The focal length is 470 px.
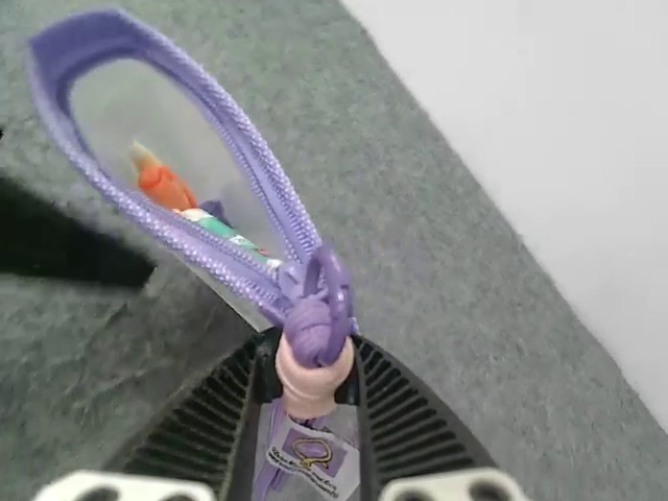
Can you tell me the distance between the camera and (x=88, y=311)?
29.3 cm

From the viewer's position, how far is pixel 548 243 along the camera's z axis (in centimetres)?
48.5

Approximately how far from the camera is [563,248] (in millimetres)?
479

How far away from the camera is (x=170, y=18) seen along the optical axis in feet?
1.383

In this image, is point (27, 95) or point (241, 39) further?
point (241, 39)

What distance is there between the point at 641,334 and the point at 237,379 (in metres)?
0.487

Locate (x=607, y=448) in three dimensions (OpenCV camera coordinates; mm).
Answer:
(255, 185, 432)

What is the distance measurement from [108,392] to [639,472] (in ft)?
1.519

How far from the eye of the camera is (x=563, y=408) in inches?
16.81

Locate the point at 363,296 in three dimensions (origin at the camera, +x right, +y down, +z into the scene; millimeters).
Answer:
(29, 42, 386)

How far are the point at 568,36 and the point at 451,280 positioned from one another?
0.740 ft

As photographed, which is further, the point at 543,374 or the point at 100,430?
the point at 543,374

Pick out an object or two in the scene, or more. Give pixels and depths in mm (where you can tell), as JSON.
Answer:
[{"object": "purple knotted cord", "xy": [313, 318]}, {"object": "pink bead", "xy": [310, 391], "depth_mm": 115}, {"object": "white wall", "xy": [543, 125], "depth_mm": 440}]

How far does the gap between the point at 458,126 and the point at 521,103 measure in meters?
0.067

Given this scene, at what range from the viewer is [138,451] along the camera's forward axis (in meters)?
0.083

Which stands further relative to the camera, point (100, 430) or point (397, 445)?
point (100, 430)

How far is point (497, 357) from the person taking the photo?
0.419 m

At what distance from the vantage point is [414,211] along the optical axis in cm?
45.0
